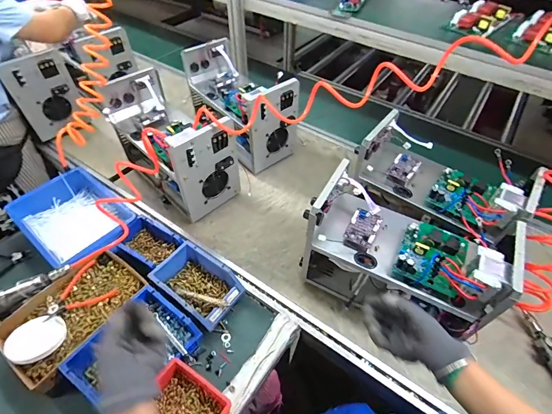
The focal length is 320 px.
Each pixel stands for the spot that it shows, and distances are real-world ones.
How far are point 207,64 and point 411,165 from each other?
2.455ft

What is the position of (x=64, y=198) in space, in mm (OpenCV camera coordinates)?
(-603, -24, 937)

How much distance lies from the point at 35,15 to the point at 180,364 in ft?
3.714

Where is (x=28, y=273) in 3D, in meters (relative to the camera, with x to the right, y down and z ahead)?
(-0.611, 0.164, 0.811)

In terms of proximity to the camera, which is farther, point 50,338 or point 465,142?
point 465,142

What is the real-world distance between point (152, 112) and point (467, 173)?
1032 mm

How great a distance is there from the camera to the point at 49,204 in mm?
920

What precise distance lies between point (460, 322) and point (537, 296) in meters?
0.262

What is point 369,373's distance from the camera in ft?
2.231

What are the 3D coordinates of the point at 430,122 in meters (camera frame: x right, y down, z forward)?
(0.642, -0.351, 1.324)

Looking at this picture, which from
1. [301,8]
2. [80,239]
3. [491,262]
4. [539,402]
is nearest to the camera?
[491,262]

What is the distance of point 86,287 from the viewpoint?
29.15 inches

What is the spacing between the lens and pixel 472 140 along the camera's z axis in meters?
1.234

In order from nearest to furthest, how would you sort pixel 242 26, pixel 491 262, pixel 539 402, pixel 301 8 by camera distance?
1. pixel 491 262
2. pixel 539 402
3. pixel 301 8
4. pixel 242 26

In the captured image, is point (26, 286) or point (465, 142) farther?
point (465, 142)

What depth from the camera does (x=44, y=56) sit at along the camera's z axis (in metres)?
1.035

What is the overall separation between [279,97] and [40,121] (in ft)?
2.729

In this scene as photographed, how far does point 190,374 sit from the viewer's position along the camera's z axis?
2.017 ft

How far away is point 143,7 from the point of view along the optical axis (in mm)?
2194

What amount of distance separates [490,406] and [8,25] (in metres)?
1.443

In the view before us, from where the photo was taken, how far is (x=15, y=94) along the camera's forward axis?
1035 millimetres

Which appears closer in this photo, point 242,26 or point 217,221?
point 217,221

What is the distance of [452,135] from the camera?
128.8 centimetres
